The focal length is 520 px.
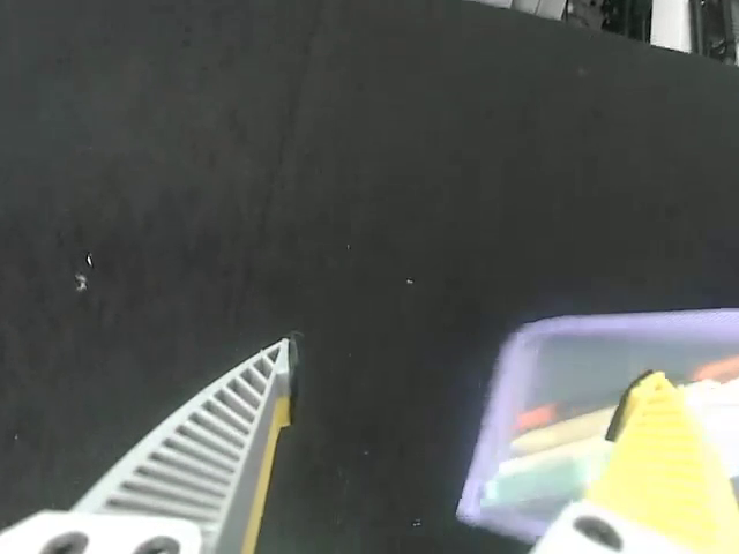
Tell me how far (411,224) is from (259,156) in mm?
111

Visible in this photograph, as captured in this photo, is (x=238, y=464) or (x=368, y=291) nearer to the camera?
(x=238, y=464)

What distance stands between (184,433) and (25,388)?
255mm

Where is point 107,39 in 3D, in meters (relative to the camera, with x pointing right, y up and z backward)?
(-0.170, 0.157, -0.361)

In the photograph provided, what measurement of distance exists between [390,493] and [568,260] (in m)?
0.185

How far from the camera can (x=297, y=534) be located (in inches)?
11.44

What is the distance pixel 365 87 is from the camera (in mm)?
367

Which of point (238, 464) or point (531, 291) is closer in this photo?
point (238, 464)

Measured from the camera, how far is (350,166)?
0.351 meters

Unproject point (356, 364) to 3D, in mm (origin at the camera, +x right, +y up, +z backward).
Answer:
(0, -58, -317)

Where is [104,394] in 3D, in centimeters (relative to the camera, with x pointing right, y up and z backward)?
(-14.4, -7.2, -30.1)

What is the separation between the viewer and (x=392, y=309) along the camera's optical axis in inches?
12.90

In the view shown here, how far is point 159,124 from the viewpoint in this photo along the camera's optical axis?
1.140 feet

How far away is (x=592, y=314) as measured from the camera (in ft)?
1.102

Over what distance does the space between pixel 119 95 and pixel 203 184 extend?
86mm

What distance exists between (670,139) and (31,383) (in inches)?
17.46

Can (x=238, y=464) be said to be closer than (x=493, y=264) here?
Yes

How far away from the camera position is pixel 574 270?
34.3 cm

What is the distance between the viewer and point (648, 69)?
387 millimetres

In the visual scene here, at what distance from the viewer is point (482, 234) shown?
1.131ft

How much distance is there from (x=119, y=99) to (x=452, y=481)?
1.052ft
